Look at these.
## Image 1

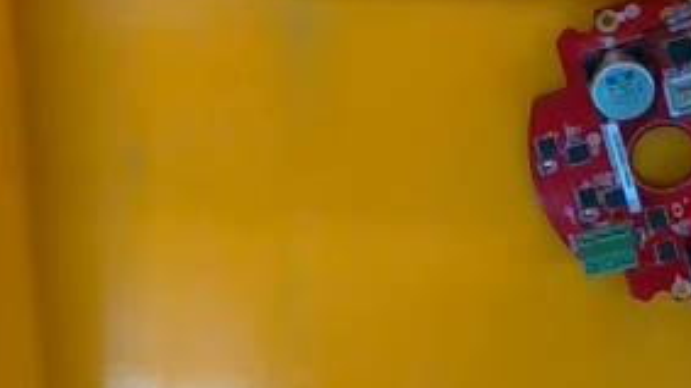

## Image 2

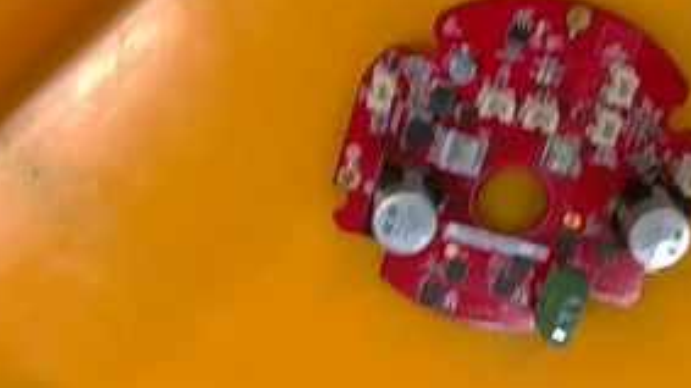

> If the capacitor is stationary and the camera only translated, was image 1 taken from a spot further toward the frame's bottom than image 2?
yes
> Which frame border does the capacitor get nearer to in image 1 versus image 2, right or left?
right
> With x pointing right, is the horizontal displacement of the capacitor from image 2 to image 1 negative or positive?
positive
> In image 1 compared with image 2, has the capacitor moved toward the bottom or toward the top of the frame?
toward the top
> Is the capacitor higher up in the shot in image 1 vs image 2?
yes
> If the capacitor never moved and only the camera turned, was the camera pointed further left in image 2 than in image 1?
no
